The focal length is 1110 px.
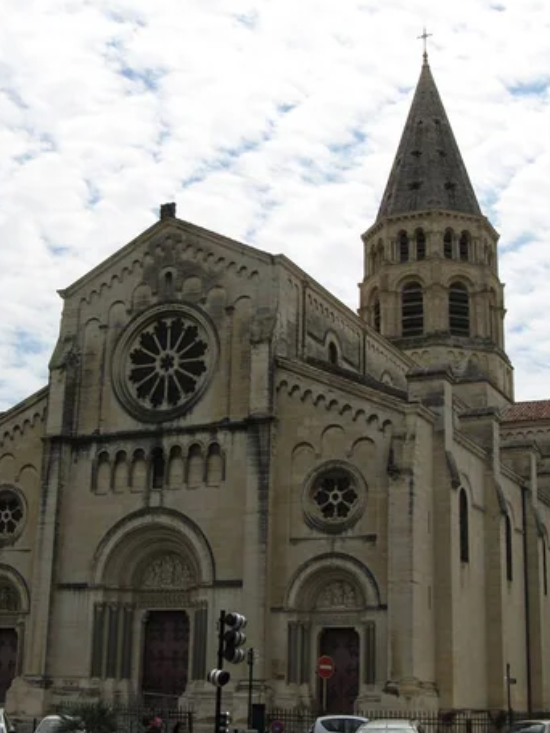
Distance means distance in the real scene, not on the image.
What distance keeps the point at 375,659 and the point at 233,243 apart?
49.8ft

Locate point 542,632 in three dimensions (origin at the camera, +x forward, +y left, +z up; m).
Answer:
(42.52, -10.26, -10.20)

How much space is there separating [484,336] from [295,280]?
21289 millimetres

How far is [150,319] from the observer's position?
40512 mm

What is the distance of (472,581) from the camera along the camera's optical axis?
3689 cm

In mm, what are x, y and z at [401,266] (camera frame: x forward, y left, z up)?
(58639, -6672, 5313)

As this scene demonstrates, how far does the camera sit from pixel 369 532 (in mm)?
34425

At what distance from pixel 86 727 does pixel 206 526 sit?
55.1 ft

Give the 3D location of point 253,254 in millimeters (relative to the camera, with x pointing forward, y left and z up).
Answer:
(38905, 760, 3914)

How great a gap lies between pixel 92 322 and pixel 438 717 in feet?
62.0

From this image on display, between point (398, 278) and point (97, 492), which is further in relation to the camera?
point (398, 278)

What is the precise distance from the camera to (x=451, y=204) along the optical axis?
59414mm

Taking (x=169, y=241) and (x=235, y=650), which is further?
(x=169, y=241)

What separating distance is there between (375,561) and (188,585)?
712cm

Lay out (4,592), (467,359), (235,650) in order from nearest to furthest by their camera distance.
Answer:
1. (235,650)
2. (4,592)
3. (467,359)

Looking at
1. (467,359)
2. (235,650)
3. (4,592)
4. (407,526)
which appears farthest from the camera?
(467,359)

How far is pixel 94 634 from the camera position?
37434 mm

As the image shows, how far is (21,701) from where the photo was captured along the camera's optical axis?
1453 inches

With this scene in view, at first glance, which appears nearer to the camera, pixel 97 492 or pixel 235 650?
pixel 235 650

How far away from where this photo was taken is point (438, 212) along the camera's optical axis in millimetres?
58611

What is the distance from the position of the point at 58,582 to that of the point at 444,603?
13400mm

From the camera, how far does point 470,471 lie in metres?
38.1

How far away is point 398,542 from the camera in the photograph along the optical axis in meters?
33.2
